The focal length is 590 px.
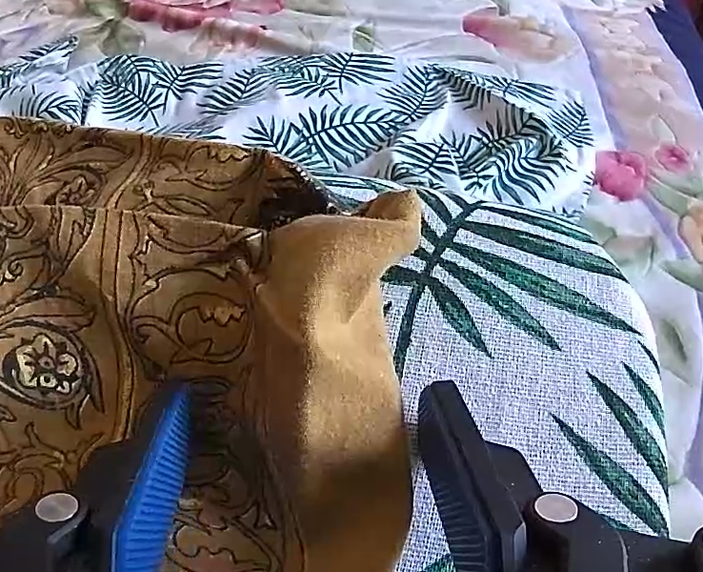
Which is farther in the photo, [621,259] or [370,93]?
[370,93]

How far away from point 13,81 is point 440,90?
49.6 centimetres

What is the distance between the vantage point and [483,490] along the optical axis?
0.081 m

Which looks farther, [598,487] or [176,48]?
[176,48]

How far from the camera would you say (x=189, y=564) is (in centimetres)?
10.3

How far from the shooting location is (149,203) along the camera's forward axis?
0.141 metres

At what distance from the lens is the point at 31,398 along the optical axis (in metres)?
0.117

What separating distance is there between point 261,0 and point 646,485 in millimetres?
820

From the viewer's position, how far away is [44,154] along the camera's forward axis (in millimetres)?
147

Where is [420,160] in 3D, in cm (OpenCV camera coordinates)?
(6.4, -11.4, 52.7)

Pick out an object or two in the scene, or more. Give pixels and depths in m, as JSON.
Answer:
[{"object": "flowery bed cover", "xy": [272, 0], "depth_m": 0.770}, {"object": "green leaf-print cover", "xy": [539, 362], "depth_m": 0.130}]

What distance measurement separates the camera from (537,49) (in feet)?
2.347

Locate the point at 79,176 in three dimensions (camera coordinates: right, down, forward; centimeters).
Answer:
(-7.3, -2.9, 14.4)

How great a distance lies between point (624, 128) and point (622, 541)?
65.5 centimetres

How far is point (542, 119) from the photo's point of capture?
556 millimetres

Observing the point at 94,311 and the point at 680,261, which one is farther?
the point at 680,261

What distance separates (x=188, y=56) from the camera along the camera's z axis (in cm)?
65.3

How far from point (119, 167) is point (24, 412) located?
69mm
